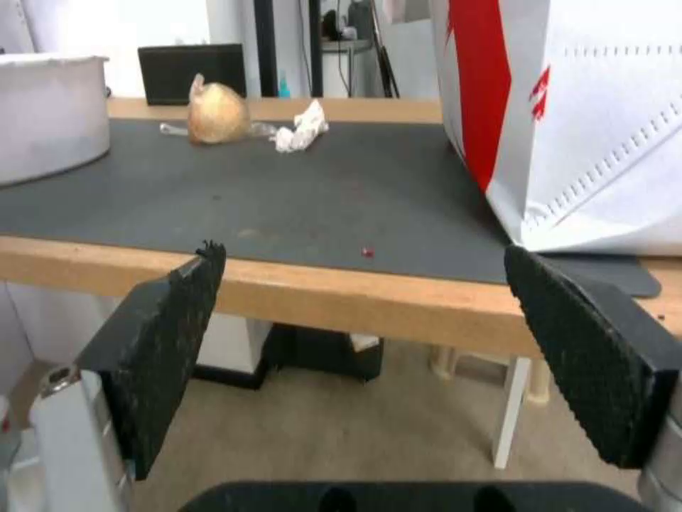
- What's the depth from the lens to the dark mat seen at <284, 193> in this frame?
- 0.347 metres.
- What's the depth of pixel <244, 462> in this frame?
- 1.034 metres.
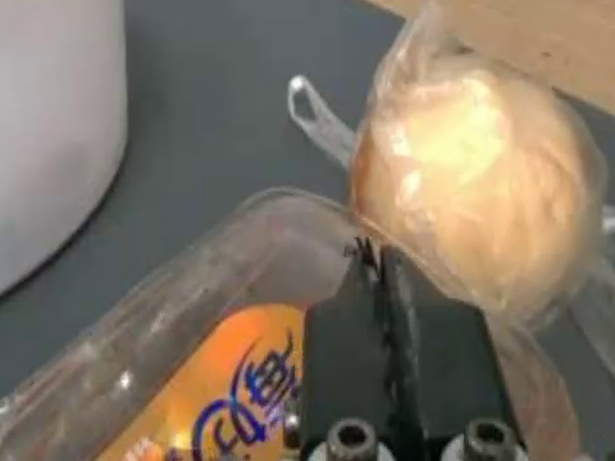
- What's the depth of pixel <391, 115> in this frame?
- 0.197 metres.
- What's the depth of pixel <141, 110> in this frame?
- 0.309 metres.
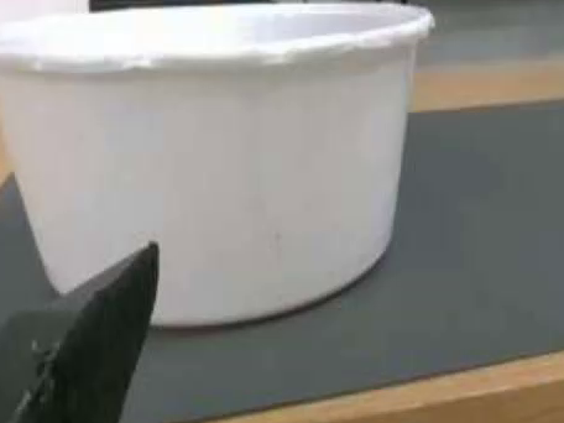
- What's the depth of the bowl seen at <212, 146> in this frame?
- 0.255 metres.
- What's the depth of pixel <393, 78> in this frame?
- 0.284 metres.
